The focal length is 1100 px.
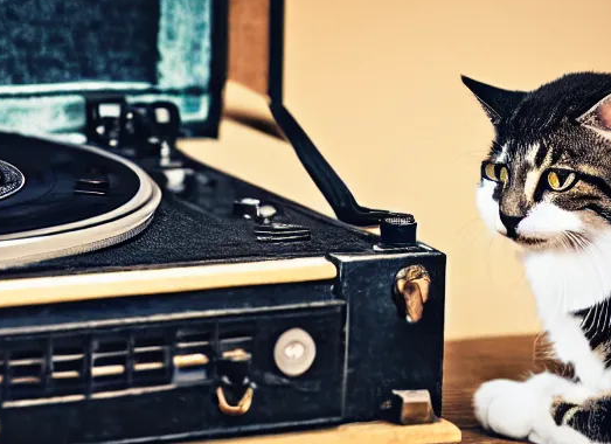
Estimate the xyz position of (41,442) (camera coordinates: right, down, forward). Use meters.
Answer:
(-0.19, 0.16, 0.78)

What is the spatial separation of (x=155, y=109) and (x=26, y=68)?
164 millimetres

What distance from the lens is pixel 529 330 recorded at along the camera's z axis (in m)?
1.58

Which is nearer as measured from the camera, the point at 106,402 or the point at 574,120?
the point at 106,402

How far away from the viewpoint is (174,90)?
4.49 feet

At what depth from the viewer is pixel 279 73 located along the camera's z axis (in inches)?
54.5

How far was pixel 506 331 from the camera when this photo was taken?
1598mm

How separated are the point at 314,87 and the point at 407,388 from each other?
0.66 metres

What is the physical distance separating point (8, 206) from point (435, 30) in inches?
29.3

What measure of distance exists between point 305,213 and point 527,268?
0.25 metres

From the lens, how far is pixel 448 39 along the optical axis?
1489 mm

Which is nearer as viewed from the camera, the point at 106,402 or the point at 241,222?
the point at 106,402

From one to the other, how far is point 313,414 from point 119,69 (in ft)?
2.14

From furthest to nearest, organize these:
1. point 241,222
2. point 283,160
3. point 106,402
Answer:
point 283,160
point 241,222
point 106,402

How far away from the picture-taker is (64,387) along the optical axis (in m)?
0.78

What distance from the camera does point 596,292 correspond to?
106 centimetres

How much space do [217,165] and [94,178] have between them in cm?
42

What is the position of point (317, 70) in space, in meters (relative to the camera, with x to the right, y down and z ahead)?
(0.02, -0.20, 1.45)

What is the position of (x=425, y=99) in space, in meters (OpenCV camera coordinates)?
(0.16, -0.17, 1.50)

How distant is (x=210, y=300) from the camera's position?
816 mm

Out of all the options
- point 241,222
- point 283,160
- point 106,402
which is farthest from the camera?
point 283,160

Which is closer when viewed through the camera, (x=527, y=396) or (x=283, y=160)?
(x=527, y=396)

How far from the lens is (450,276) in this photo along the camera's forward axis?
5.11ft
